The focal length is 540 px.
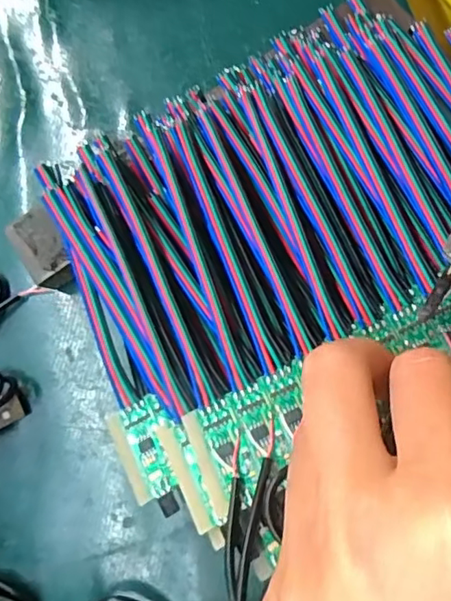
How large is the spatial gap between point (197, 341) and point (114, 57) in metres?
0.144

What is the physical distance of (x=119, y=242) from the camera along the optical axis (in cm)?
19.9

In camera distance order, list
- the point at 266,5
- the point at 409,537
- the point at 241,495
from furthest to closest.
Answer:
1. the point at 266,5
2. the point at 241,495
3. the point at 409,537

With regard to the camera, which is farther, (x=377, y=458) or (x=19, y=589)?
(x=19, y=589)

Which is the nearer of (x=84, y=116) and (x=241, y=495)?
(x=241, y=495)

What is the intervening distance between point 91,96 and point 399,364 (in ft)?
0.609

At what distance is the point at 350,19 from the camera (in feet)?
0.658

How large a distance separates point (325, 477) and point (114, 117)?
0.606 feet

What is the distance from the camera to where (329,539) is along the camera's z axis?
11.2 centimetres

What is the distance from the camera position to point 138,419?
21.4 cm

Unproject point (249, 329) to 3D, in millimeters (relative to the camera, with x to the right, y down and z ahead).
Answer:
(9, 9, 194)

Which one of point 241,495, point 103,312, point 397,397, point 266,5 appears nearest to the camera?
point 397,397

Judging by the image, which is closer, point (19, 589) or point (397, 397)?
point (397, 397)

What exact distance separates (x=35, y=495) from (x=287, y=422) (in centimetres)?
10.7

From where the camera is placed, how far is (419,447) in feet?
0.367

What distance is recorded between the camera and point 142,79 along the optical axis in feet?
0.795

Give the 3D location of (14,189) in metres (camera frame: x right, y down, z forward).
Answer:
(-0.090, -0.050, 0.242)

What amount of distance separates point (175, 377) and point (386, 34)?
0.152 meters

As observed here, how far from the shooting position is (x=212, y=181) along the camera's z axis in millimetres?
199

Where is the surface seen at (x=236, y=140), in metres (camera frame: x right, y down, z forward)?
(0.004, -0.061, 0.198)

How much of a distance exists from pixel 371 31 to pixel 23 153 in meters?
0.159

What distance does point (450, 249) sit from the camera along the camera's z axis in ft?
0.500

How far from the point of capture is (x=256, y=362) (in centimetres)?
19.1
